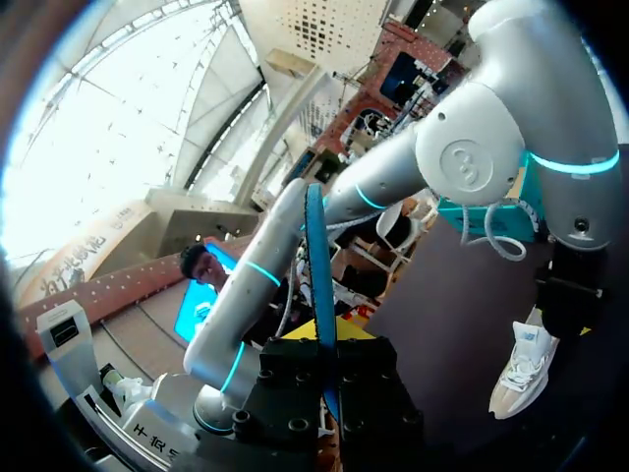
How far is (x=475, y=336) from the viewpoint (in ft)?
1.251

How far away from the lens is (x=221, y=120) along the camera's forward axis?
553.6cm

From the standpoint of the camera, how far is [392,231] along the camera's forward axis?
181.7cm

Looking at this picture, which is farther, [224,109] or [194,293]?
[224,109]

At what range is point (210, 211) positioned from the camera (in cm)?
590.3

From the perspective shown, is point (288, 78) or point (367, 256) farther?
point (288, 78)

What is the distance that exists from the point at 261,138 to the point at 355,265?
6.288 m

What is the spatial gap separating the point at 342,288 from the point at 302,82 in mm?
6751

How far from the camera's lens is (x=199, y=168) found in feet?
19.110

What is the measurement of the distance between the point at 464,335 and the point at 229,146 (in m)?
8.050

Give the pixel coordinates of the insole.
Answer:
(316, 266)

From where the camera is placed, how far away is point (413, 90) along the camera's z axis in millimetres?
4656

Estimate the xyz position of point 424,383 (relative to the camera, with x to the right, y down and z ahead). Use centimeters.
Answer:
(26.0, 39.0, 42.5)

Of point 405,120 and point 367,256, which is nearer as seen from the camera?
point 367,256

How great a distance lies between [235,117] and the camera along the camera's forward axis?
582.0 centimetres

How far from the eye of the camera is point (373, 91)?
5.044 m

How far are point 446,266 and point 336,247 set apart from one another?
2.141 meters

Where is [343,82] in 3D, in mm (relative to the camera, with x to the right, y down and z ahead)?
(450, -5054, 5123)
